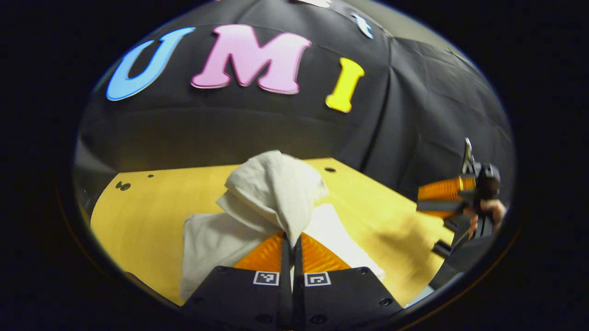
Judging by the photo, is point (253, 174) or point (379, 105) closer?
point (253, 174)

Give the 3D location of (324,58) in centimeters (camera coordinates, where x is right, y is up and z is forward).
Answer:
(11.8, 47.9, 40.6)

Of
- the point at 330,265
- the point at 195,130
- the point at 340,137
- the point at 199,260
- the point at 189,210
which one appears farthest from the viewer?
the point at 340,137

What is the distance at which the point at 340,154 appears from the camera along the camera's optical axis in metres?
0.736

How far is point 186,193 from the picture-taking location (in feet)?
1.073

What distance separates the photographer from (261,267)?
7.2 centimetres

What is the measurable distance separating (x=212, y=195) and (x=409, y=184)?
3.271 feet

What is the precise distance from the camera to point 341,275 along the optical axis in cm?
5.6

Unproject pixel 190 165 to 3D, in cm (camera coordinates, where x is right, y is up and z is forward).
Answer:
(-40.2, 1.1, 47.0)

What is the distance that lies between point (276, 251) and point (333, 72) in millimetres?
656

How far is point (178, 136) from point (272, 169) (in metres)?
0.448

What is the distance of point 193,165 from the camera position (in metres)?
0.476

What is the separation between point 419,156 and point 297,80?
820 mm

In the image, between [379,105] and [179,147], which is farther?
[379,105]

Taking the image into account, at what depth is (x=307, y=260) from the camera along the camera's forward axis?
0.082 meters

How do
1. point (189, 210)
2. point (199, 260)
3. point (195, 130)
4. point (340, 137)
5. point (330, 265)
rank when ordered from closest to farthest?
point (330, 265) < point (199, 260) < point (189, 210) < point (195, 130) < point (340, 137)

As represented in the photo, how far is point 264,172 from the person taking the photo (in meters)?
0.137

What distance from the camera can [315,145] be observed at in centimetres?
62.1

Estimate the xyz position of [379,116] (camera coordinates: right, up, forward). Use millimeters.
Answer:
(505, 339, 711)

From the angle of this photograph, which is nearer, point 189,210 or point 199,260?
point 199,260

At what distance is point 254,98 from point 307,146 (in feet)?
1.000

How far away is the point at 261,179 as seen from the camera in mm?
133

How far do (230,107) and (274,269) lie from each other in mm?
461
